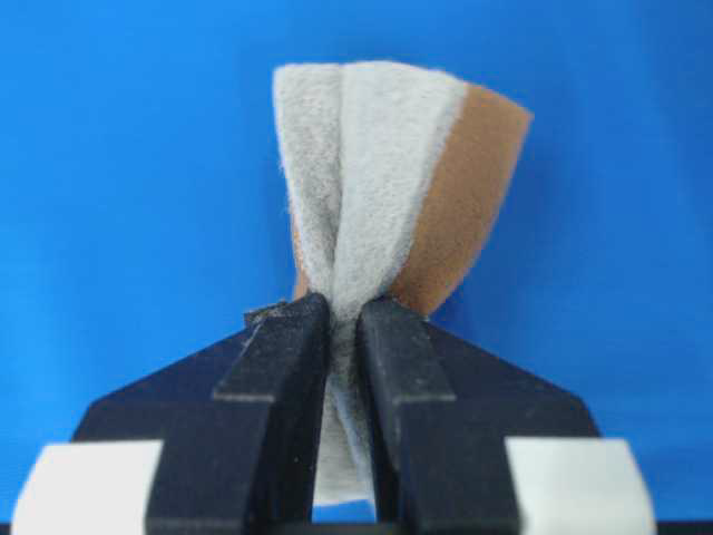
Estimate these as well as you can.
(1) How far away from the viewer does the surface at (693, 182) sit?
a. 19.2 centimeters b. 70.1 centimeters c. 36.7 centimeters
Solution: a. 19.2 centimeters
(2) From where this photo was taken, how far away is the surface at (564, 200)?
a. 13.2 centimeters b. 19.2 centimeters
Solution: b. 19.2 centimeters
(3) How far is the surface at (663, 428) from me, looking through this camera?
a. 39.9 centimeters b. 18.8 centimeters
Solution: b. 18.8 centimeters
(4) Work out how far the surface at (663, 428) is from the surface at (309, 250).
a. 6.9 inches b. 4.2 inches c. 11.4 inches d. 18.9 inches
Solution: b. 4.2 inches
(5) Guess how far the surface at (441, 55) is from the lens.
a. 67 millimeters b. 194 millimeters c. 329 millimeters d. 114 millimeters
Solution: b. 194 millimeters
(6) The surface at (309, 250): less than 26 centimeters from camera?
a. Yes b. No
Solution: a. Yes
